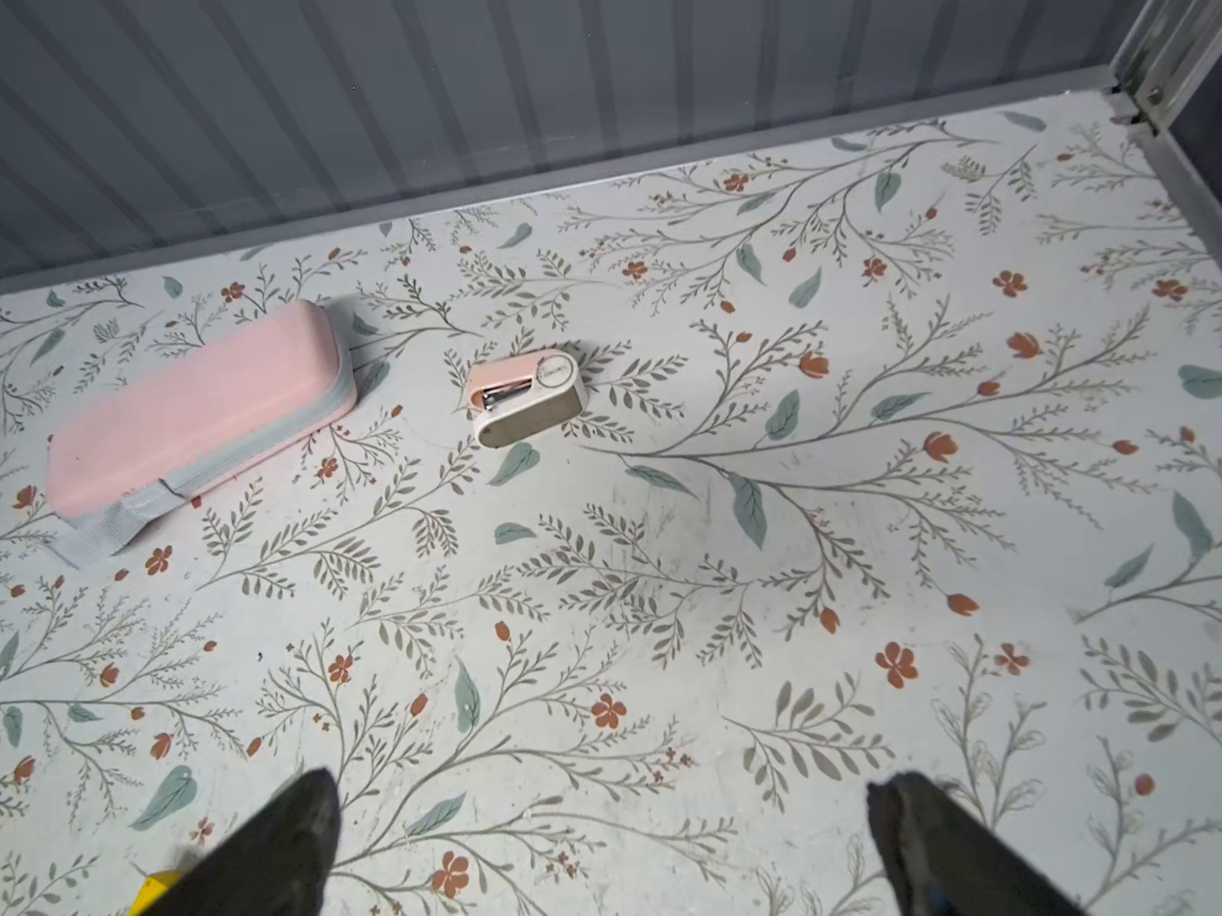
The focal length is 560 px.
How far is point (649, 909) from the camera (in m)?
0.219
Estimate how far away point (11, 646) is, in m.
0.311
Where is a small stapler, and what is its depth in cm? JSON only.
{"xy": [527, 398], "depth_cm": 29.4}
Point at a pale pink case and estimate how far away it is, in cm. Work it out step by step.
Location: (201, 411)
Endpoints: (156, 369), (223, 481)
Size in the image = √((223 - 156)² + (481 - 369)²) = 131 px
Real size ≈ 7.2 cm
Distance = focal length × real size / size in the image = 560 × 7.2 / 131 = 30.8 cm
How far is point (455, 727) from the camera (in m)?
0.258
